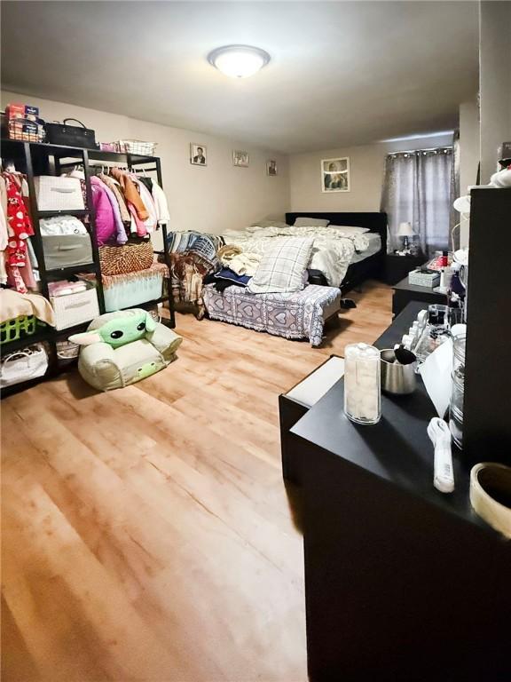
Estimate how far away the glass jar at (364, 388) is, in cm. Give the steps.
Opposite edges: (362, 342), (362, 425)
Real size ≈ 20.0 cm
Apparent size = 425 - 342 = 83 px
Focal length ≈ 360 px
Distance from the camera = focal length · real size / apparent size = 360 · 20.0 / 83 = 86.7 cm
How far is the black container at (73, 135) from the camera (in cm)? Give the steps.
Opposite edges: (44, 129), (95, 134)
Real size ≈ 37.9 cm
Apparent size = √((95 - 44)² + (134 - 129)²) = 51 px
Distance from the camera = focal length · real size / apparent size = 360 · 37.9 / 51 = 267.5 cm
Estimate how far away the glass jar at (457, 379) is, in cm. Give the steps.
Opposite edges: (459, 324), (454, 444)
Real size ≈ 25.8 cm
Apparent size = √((459 - 454)² + (444 - 324)²) = 120 px
Distance from the camera = focal length · real size / apparent size = 360 · 25.8 / 120 = 77.4 cm
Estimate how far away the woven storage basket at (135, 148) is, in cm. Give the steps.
Opposite edges: (118, 145), (156, 149)
Real size ≈ 34.2 cm
Apparent size = √((156 - 118)² + (149 - 145)²) = 38 px
Distance from the camera = focal length · real size / apparent size = 360 · 34.2 / 38 = 324.0 cm
